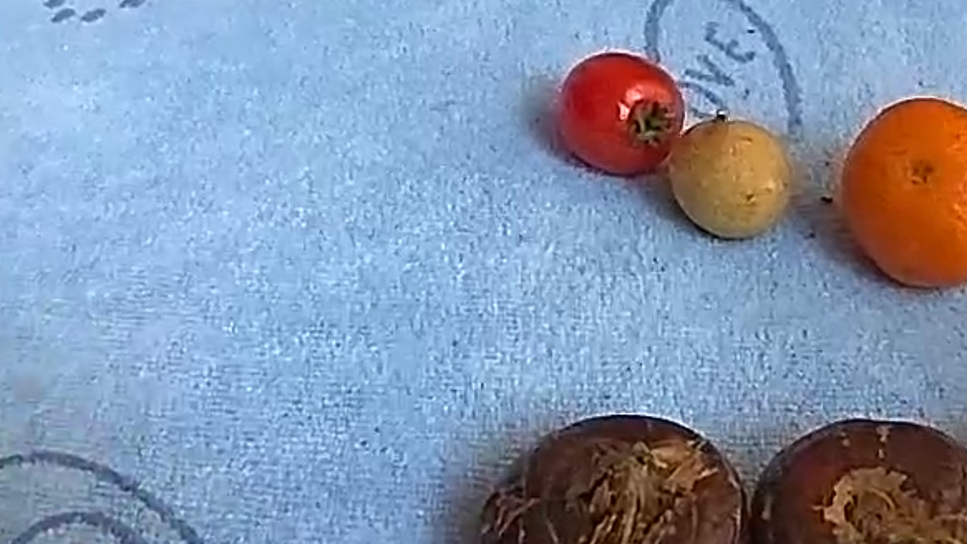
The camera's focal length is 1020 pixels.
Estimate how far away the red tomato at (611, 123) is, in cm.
23.8
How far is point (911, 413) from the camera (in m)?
0.181
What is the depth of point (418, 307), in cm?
20.7
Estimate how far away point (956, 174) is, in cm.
18.7
